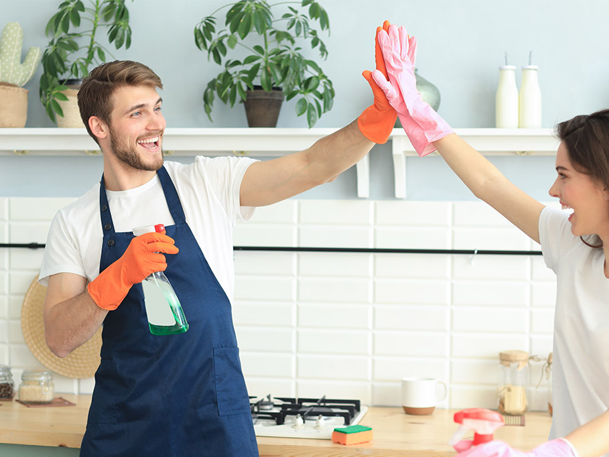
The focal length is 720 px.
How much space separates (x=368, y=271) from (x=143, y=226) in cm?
108

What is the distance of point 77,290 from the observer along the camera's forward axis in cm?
174

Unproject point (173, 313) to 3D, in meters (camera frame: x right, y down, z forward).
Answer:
(-0.29, 0.19, 1.63)

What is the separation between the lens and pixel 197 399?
1.68 metres

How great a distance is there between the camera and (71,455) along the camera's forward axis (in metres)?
2.21

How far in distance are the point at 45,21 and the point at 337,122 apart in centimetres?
116

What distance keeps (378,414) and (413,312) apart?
1.20 feet

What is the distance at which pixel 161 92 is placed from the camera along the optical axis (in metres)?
2.64

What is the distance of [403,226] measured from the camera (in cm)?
248

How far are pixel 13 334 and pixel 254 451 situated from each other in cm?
139

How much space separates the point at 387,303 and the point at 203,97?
96cm

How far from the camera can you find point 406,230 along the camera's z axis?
8.14ft

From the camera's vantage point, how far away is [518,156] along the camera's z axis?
2424 mm

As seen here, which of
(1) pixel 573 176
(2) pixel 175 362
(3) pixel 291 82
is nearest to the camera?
(1) pixel 573 176

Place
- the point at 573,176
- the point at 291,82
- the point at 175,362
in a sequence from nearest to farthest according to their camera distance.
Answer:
1. the point at 573,176
2. the point at 175,362
3. the point at 291,82

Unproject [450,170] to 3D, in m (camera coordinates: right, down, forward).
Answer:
(0.50, -0.20, 2.46)

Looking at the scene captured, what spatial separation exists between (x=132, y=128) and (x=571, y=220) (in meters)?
1.02

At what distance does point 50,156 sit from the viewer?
108 inches

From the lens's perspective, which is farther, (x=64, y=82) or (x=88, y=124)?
(x=64, y=82)

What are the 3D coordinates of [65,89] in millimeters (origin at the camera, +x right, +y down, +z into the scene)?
(-813, -475, 2497)

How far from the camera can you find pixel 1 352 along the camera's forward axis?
2729mm

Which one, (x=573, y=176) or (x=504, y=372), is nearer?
(x=573, y=176)

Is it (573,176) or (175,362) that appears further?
(175,362)
